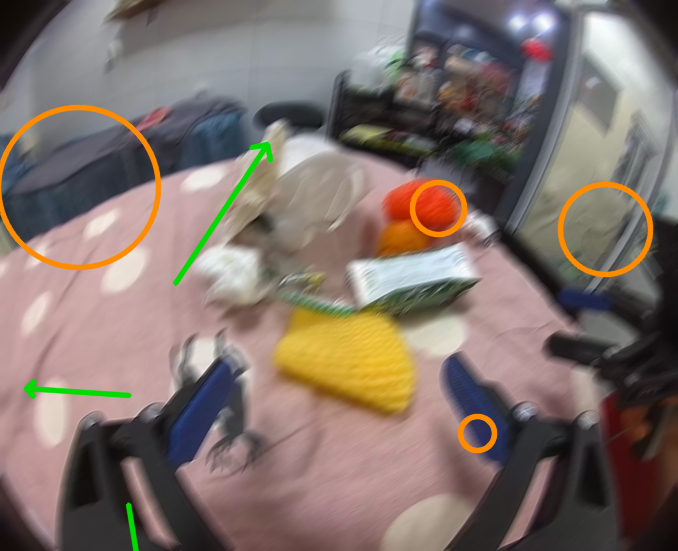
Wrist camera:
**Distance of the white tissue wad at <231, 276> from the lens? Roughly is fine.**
About 17 centimetres.

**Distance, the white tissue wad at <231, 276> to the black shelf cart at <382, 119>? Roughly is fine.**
About 84 centimetres apart.

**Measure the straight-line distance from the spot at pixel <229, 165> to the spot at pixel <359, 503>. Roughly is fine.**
Around 46 centimetres.

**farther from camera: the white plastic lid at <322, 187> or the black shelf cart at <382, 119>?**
The more distant is the black shelf cart.

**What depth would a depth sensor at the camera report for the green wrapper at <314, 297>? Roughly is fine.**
The depth is 19 centimetres.

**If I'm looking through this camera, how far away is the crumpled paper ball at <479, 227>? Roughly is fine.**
Roughly 28 centimetres from the viewpoint.

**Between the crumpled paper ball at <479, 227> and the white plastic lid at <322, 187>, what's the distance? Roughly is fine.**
~20 centimetres

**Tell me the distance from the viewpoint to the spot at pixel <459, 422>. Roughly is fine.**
15 centimetres from the camera.

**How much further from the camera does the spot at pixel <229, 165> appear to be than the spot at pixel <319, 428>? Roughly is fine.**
23 centimetres behind.

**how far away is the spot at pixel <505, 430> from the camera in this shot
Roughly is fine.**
Depth: 6 centimetres.

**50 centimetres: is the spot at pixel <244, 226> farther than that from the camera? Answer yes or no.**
No

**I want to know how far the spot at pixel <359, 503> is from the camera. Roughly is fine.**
It's roughly 11 centimetres from the lens.

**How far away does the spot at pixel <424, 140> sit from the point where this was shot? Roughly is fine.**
The camera is 76 centimetres from the spot at pixel <424, 140>.

